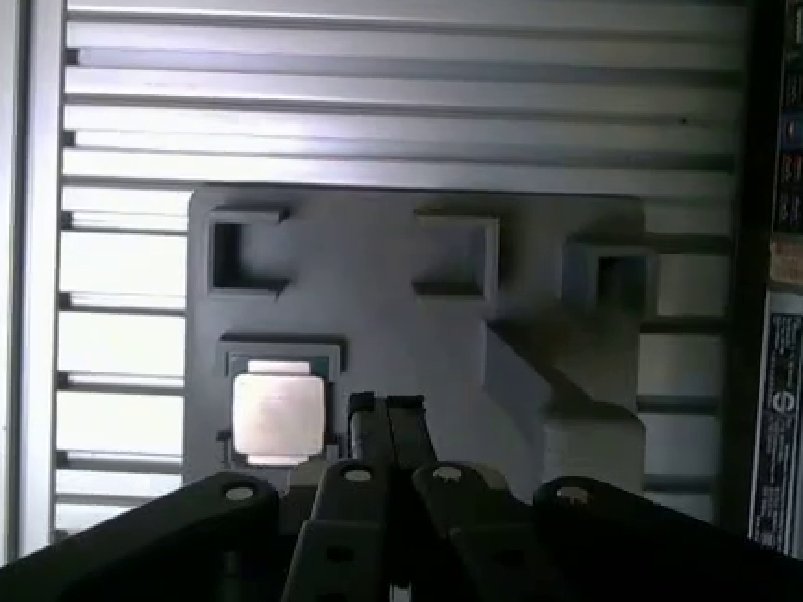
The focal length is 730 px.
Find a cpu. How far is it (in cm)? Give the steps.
Pixel: (276, 415)
Endpoints: (232, 419), (326, 419)
Size in the image = 326 - 232 = 94 px
Physical size ≈ 4.4 cm
Depth = focal length · physical size / size in the image = 730 · 4.4 / 94 = 34.2 cm
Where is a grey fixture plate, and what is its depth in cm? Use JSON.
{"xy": [346, 241], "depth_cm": 34.9}
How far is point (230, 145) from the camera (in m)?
0.35
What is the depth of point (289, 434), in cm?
33.8
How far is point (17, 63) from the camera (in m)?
0.35
